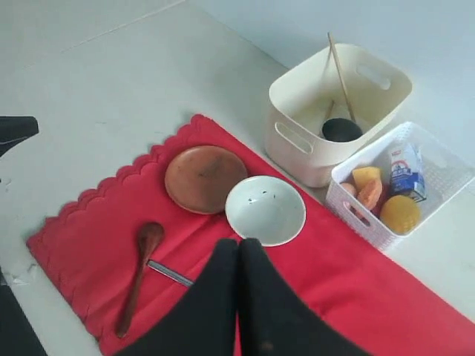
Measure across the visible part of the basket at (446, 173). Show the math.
True size ≈ 22.1 cm
Edge pixels: (347, 223), (439, 142)
Size in the image = sqrt((439 - 347)^2 + (223 - 142)^2) = 123 px
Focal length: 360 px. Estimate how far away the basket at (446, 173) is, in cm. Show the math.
Distance = focal length * true size / size in the image = 360 * 22.1 / 123 = 64.7 cm
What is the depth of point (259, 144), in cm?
74.1
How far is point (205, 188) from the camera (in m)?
0.65
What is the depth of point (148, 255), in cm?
57.5
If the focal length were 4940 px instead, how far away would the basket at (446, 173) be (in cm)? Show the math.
Distance = focal length * true size / size in the image = 4940 * 22.1 / 123 = 887.6 cm
